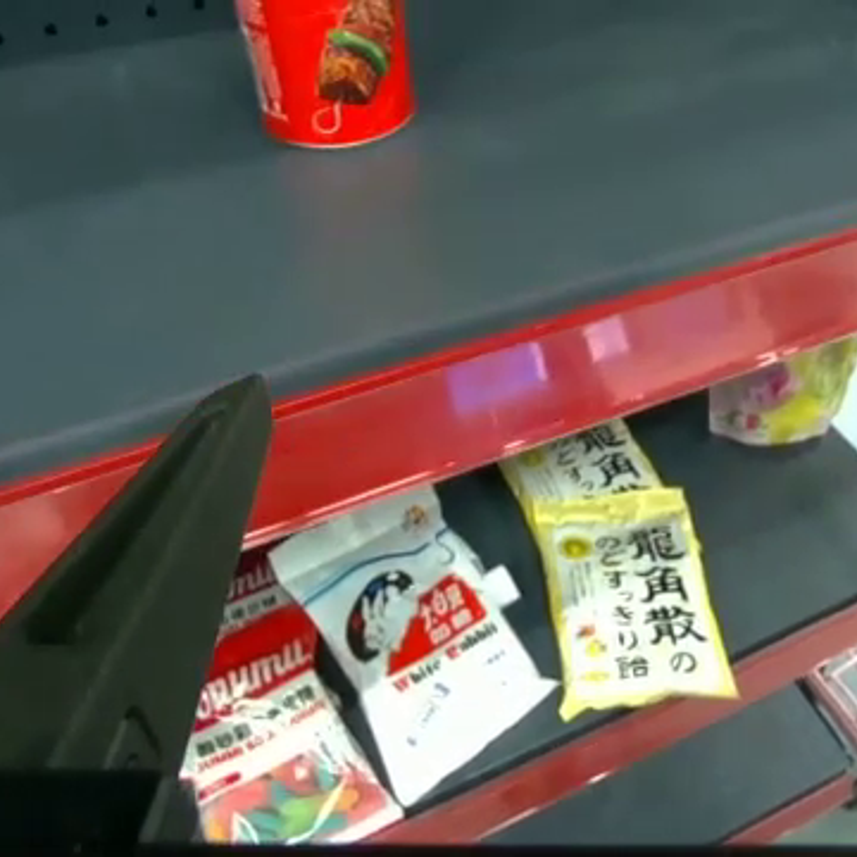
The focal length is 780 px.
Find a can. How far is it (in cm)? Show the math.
Pixel: (324, 44)
Endpoints: (255, 73), (408, 73)
Size in pixels = 408 - 255 = 153 px
Actual size ≈ 6.1 cm
Distance from the camera = focal length · actual size / size in pixels = 780 · 6.1 / 153 = 31.1 cm
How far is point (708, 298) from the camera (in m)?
0.266
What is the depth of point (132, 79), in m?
0.380
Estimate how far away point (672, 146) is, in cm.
31.5
